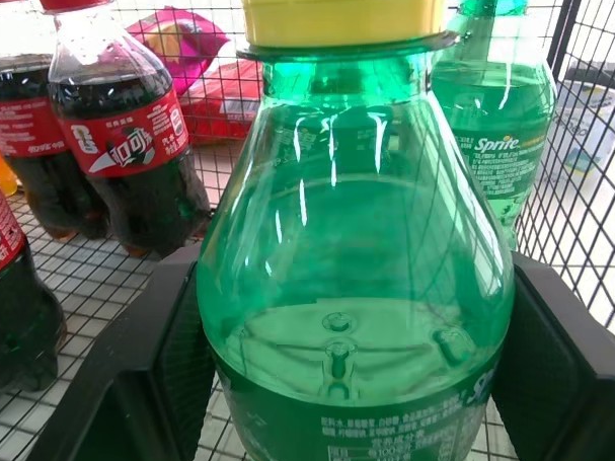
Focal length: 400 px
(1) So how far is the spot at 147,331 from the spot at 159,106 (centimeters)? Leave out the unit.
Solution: 17.4
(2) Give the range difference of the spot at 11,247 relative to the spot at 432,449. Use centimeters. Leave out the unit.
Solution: 9.8
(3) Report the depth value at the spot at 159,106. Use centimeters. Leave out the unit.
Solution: 20.7
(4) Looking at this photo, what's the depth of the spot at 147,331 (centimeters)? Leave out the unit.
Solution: 6.1
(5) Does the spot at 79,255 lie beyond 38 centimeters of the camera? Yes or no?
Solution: No
